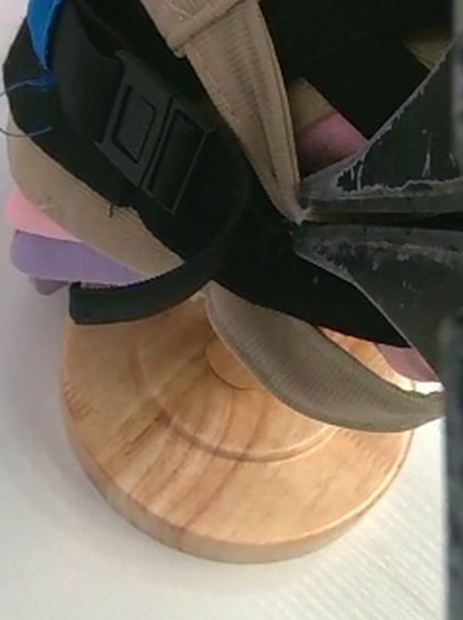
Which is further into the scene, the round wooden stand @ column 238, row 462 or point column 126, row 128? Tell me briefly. The round wooden stand @ column 238, row 462.
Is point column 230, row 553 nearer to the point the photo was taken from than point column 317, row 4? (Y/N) N
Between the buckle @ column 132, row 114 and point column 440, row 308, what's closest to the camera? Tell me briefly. Point column 440, row 308, I think.
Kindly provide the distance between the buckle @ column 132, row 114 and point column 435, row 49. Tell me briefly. I'd say 6.3 centimetres.
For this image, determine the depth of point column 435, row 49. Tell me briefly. 13.7 centimetres, roughly.
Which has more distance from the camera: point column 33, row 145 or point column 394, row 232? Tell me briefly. Point column 33, row 145 is the farther one.
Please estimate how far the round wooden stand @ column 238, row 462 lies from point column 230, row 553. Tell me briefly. I get 3.3 centimetres.
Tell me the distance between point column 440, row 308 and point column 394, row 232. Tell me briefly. About 1.8 centimetres apart.
